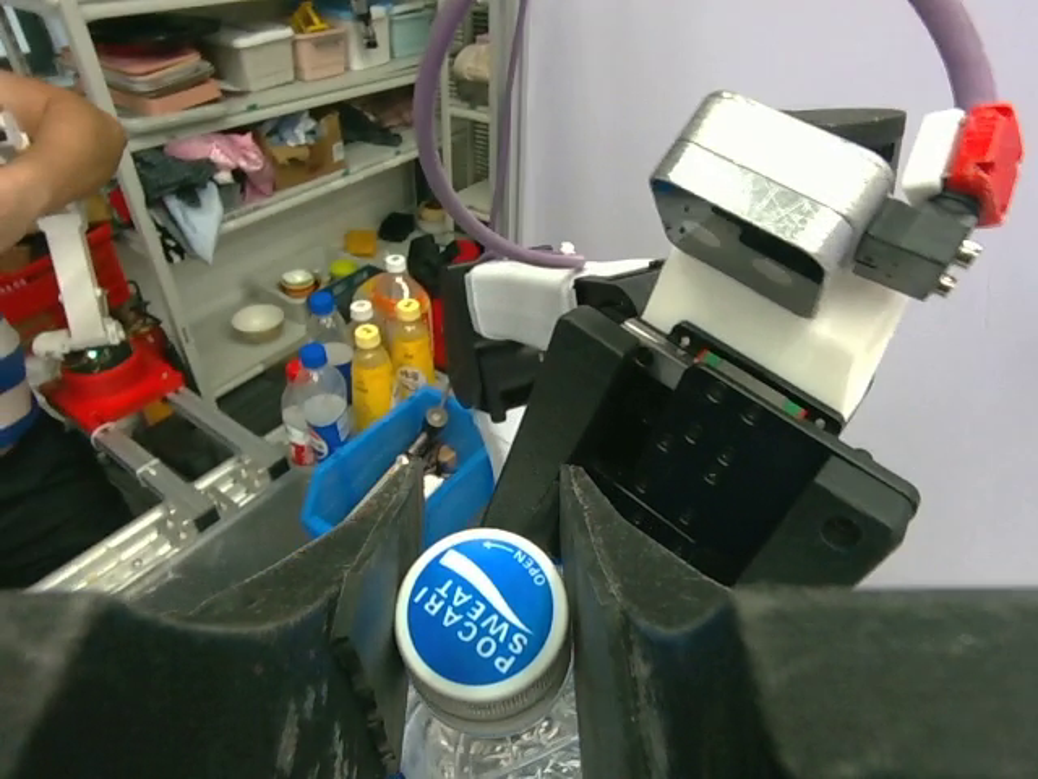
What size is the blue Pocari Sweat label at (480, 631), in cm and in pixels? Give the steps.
True size ≈ 2.3 cm
Edges: (480, 539), (480, 685)
Size in pixels = 685 - 539 = 146 px
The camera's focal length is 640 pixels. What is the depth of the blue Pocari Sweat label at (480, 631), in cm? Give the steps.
Depth = focal length · true size / size in pixels = 640 · 2.3 / 146 = 10.1 cm
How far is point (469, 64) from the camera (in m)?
2.116
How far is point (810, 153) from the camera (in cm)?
11.9
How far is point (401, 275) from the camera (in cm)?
94.2
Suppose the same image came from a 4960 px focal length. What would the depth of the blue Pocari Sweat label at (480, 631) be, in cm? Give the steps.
Depth = focal length · true size / size in pixels = 4960 · 2.3 / 146 = 78.1 cm
